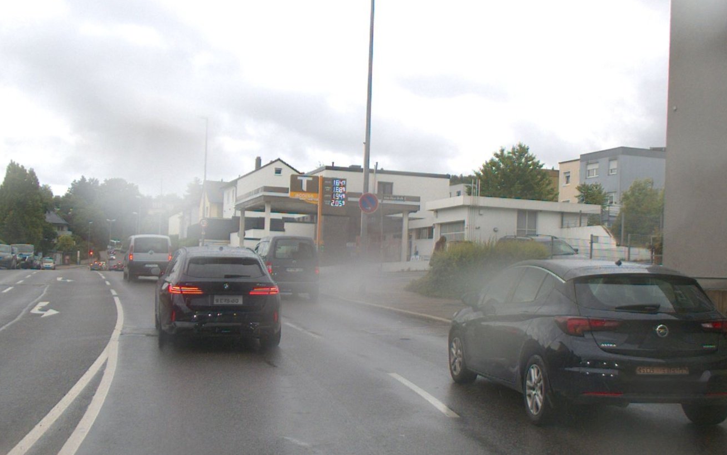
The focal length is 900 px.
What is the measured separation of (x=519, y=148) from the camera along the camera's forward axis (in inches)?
2834

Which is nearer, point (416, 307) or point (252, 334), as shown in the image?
point (252, 334)

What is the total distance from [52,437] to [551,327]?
413 cm

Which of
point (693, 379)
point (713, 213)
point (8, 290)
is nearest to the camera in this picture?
point (693, 379)

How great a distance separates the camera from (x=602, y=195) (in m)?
65.5

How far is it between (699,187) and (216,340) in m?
9.58

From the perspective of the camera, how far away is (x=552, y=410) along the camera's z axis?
7.85 meters

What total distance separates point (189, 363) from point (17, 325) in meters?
5.08

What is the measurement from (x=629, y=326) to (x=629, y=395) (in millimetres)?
525

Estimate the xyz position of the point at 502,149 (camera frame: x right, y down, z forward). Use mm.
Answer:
(11118, -5968, 73276)

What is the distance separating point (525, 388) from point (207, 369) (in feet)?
17.5

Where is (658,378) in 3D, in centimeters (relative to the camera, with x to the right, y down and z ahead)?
(234, 114, 728)

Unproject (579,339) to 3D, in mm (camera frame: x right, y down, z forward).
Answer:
(1750, 866, 7412)

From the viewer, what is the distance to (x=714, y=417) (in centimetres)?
730

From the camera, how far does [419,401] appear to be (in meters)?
9.11

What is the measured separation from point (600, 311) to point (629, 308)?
0.23 meters

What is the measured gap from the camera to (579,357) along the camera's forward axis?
291 inches

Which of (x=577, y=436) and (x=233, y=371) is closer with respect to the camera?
(x=577, y=436)

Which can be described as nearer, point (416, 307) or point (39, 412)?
point (39, 412)

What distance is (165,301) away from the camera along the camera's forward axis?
12.6 m

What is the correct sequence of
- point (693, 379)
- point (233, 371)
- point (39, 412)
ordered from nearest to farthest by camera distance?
point (693, 379), point (39, 412), point (233, 371)

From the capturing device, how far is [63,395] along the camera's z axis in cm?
886

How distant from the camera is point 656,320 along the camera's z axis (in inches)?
290
